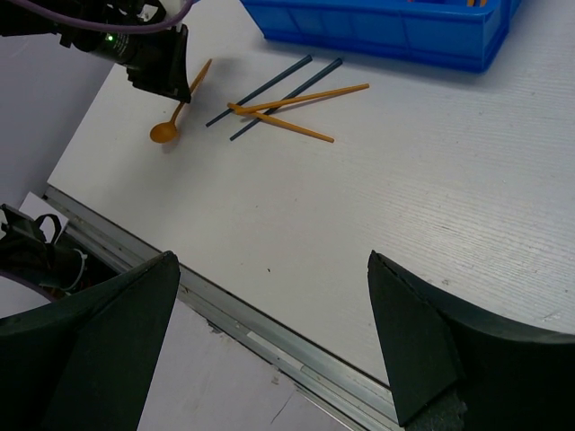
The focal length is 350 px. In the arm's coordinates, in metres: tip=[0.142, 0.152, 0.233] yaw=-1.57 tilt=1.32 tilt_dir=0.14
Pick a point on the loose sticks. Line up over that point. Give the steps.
Loose sticks: pixel (284, 101)
Spot straight below the gripper: (389, 320)
Error right in the picture ≈ -0.109 m
Error up in the picture ≈ 0.291 m
Picture right, in the arm's axes = (cos(yaw), sin(yaw)) = (cos(-1.57), sin(-1.57)) = (0.001, -1.000)
Picture up, in the arm's axes = (-sin(yaw), cos(yaw)) = (1.000, 0.001)
Move = error right * picture right + error up * picture up = -0.109 * (0.001, -1.000) + 0.291 * (1.000, 0.001) = (0.291, 0.109) m
New position = tip + move = (0.142, 0.152) + (0.291, 0.109) = (0.433, 0.261) m
Distance to move = sqrt(0.291^2 + 0.109^2) = 0.311 m
Lined up already (within 0.02 m)? 0.311 >= 0.02, so no
